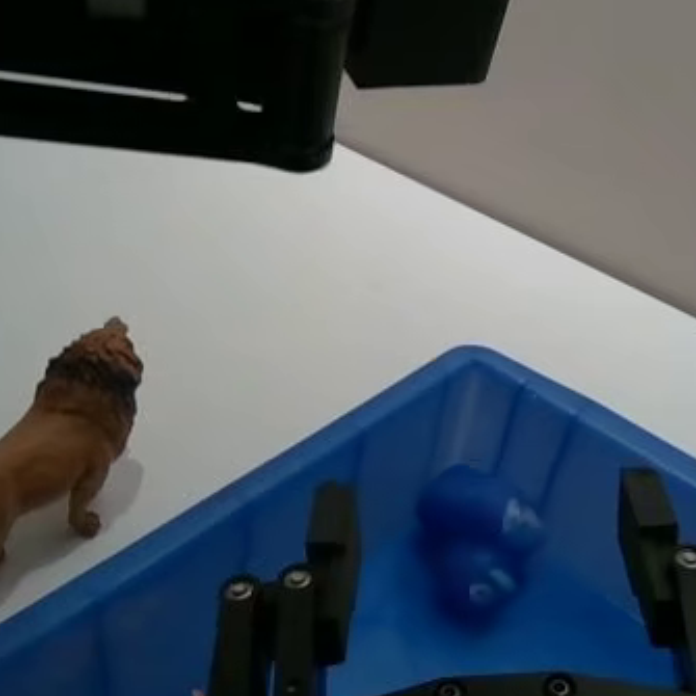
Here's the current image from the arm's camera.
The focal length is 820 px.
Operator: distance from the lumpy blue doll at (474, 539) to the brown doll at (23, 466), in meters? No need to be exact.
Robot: The Euclidean distance from the lumpy blue doll at (474, 539) to the brown doll at (23, 466) measures 0.15 meters.
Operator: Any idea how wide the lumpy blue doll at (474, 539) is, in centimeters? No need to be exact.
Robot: Width-wise, the lumpy blue doll at (474, 539) comes in at 4 centimeters.
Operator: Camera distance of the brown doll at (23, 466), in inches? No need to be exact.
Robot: The camera sees the brown doll at (23, 466) at a depth of 10 inches.
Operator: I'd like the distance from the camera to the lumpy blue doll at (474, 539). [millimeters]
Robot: The estimated depth of the lumpy blue doll at (474, 539) from the camera is 286 millimeters.
